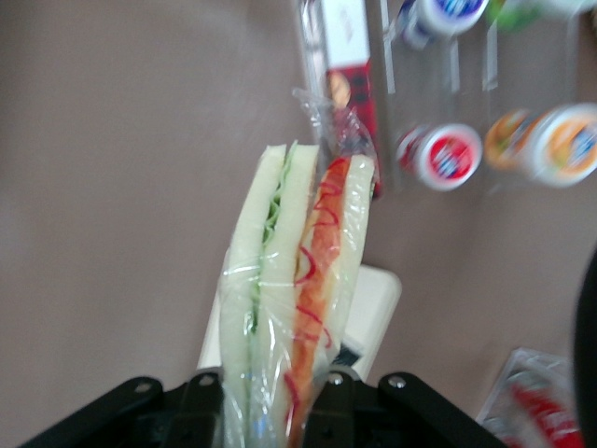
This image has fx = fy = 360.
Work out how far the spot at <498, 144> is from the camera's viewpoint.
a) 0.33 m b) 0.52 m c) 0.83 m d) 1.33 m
a) 0.33 m
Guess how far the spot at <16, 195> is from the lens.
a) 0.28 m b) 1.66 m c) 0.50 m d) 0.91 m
c) 0.50 m
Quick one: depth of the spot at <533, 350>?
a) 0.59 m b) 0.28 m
a) 0.59 m
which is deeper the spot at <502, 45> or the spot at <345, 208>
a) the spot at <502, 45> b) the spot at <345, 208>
a) the spot at <502, 45>
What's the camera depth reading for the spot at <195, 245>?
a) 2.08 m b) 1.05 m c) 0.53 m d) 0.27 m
c) 0.53 m
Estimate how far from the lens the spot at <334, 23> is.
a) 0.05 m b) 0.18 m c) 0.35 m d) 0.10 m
c) 0.35 m
